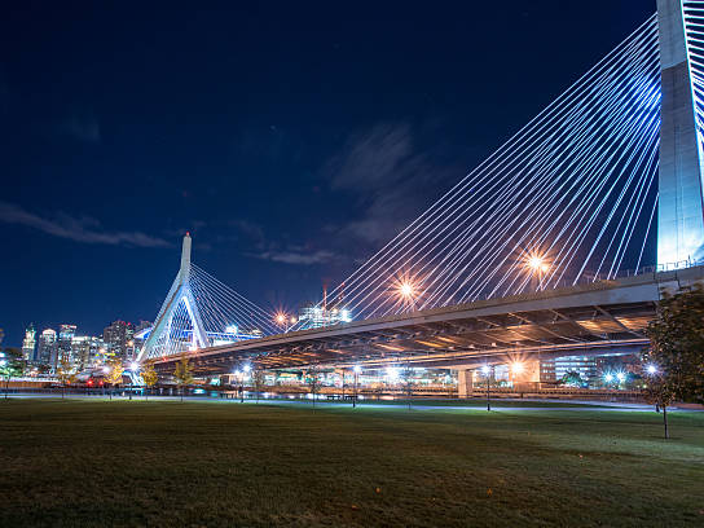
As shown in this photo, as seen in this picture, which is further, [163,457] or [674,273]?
[674,273]

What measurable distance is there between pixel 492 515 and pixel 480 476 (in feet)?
8.43

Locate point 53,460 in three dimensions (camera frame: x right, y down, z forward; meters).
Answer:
(-6.34, 4.18, 10.45)

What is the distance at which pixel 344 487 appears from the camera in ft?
26.9

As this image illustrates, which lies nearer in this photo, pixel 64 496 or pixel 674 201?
pixel 64 496

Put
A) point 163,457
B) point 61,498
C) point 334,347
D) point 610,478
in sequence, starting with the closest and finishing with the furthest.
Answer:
point 61,498 < point 610,478 < point 163,457 < point 334,347

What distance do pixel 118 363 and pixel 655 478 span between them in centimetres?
7897

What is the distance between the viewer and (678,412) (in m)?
36.6

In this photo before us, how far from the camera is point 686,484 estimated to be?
8761 millimetres

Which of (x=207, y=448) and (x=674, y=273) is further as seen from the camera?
(x=674, y=273)

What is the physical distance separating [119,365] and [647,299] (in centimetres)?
7276

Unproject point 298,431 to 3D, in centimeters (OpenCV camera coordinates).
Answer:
(-185, 582, 1679)

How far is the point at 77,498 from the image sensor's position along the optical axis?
739 cm

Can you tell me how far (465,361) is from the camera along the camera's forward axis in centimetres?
7597

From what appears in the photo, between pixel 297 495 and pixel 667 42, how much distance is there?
3389cm

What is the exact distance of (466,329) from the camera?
46.7m

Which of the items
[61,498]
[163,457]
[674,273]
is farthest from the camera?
[674,273]

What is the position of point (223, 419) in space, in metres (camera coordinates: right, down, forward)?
(-5.69, 6.92, 21.54)

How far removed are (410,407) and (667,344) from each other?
89.1ft

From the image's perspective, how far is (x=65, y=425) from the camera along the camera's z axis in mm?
17947

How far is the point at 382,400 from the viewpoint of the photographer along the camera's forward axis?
50268mm

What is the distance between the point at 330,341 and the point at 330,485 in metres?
55.0

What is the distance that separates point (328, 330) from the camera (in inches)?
2251
